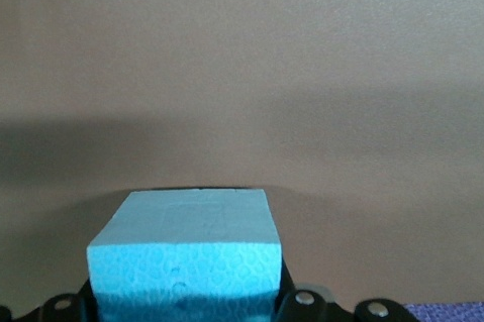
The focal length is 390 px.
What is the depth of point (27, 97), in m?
0.188
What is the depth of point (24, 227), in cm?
20.1
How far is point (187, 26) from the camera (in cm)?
18.0
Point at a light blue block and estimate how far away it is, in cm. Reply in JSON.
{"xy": [185, 261], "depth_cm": 12.6}
